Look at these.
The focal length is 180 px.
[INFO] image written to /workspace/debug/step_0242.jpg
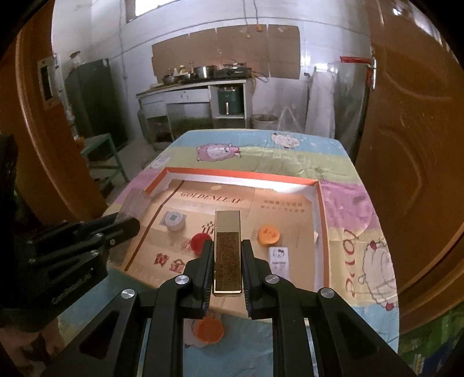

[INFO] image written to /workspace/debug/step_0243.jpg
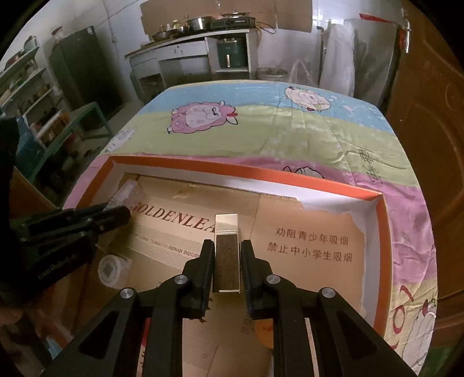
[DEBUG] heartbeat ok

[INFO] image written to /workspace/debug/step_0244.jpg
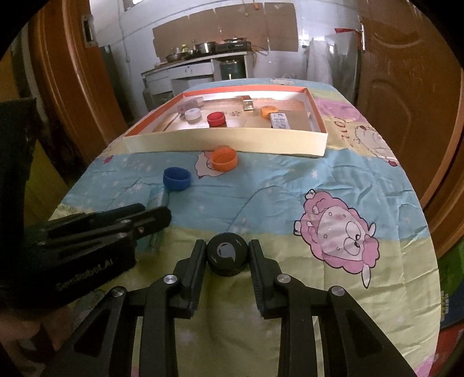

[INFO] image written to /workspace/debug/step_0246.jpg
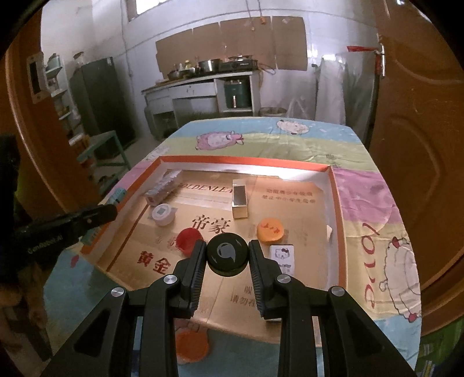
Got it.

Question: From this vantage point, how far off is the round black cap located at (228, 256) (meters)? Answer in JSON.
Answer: {"answer_m": 0.112}

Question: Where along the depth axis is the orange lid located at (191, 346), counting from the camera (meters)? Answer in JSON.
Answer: {"answer_m": 0.112}

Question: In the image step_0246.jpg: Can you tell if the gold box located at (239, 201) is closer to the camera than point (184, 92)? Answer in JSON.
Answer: {"answer": true}

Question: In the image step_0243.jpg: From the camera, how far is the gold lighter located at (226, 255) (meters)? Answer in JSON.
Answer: {"answer_m": 0.111}

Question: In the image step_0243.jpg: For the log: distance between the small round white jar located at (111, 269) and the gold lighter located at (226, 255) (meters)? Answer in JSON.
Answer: {"answer_m": 0.102}

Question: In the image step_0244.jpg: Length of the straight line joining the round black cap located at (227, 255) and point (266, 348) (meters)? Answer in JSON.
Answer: {"answer_m": 0.068}

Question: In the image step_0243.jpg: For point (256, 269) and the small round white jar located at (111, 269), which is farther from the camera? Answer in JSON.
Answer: {"answer": "small round white jar located at (111, 269)"}

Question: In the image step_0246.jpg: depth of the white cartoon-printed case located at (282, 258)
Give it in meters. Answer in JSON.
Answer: {"answer_m": 0.160}

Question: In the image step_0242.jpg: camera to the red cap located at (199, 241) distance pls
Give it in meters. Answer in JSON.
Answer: {"answer_m": 0.230}

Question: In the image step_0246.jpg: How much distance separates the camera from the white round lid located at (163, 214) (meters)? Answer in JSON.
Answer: {"answer_m": 0.223}

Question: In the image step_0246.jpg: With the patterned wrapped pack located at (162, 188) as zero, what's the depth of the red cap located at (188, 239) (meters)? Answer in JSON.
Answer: {"answer_m": -0.064}

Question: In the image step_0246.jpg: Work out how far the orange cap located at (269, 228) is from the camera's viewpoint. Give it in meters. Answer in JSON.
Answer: {"answer_m": 0.185}

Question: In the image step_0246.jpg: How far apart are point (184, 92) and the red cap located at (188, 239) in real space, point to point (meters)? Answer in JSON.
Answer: {"answer_m": 1.705}

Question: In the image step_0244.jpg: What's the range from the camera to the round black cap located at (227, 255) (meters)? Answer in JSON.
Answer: {"answer_m": 0.113}

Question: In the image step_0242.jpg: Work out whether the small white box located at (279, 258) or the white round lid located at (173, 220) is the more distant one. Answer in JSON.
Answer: {"answer": "white round lid"}

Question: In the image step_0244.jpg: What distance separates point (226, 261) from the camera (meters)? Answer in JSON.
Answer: {"answer_m": 0.110}

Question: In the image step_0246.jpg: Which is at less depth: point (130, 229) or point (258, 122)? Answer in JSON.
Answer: {"answer": "point (130, 229)"}

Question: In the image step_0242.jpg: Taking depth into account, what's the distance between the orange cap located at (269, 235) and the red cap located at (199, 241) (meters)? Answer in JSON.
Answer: {"answer_m": 0.093}

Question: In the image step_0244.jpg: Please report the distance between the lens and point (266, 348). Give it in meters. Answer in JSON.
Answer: {"answer_m": 0.079}

